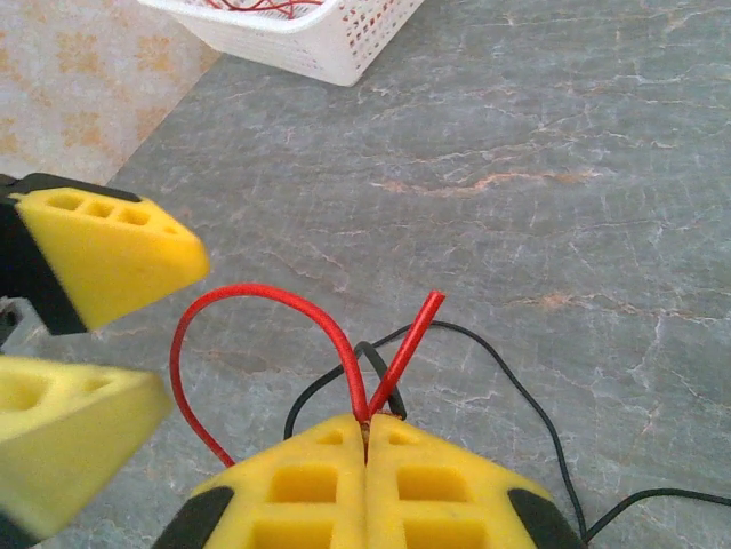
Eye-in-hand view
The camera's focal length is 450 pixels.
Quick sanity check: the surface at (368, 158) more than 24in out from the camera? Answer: nope
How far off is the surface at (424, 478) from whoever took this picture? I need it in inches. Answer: around 2.8in
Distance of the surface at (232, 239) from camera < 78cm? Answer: yep
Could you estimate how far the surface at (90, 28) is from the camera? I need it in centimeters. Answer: around 55.4cm
